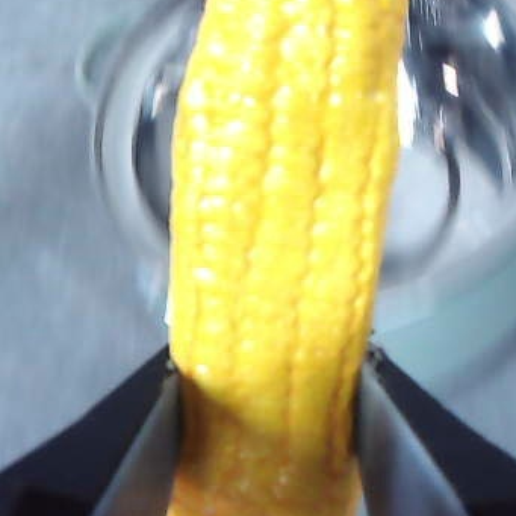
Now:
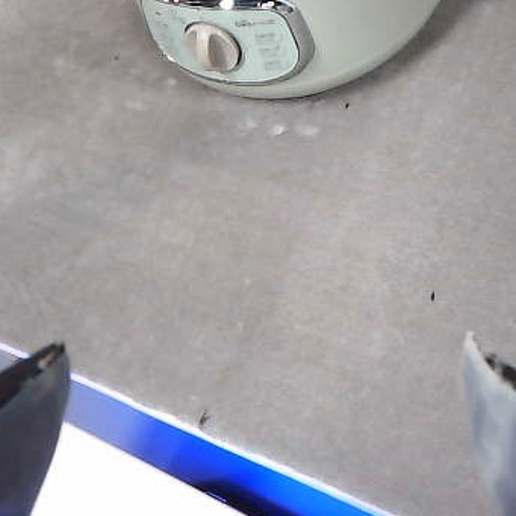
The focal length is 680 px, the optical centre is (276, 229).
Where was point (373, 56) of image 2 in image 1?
[446, 373]
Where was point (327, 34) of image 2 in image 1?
hidden
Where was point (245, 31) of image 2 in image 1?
hidden
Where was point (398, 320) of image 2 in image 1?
out of view
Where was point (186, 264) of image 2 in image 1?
out of view
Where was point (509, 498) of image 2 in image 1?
on the gripper
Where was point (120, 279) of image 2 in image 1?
out of view
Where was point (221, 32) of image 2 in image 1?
hidden
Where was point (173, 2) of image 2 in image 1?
hidden
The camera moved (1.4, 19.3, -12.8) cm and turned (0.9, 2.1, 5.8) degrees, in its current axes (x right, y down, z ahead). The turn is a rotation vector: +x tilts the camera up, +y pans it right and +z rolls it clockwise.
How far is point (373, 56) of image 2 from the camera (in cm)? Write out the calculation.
In image 1: (446, 373)
Lens distortion: small
With the camera's turn undone = (446, 373) rotated by (-0.9, -2.1, -5.8) degrees = (434, 366)
Shift in y = 366 - 56 = 310 px
Pixels from centre = 366 - 229 = 137 px
Depth = (focal length × move down - pixels from centre × move ahead) / shift = (680 × 19.3 - 137 × (-12.8)) / 310 = (13124 - (-1753.6)) / 310 = 14877.6 / 310 = 48.0 cm
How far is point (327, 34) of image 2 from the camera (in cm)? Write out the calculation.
In image 1: hidden, so can't triangulate
Estimated depth ≈ 44.7 cm
